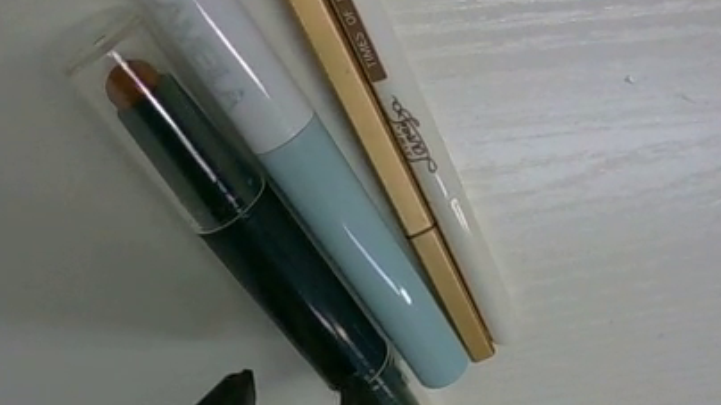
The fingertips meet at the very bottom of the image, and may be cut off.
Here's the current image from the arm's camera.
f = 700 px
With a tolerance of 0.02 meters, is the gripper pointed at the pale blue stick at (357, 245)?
No.
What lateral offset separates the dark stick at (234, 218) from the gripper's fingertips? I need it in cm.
Left by 1 centimeter.
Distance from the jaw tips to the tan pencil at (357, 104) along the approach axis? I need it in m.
About 0.03 meters.
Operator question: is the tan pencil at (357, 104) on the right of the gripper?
Yes.
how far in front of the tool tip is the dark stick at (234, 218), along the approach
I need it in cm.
About 1 centimeter.
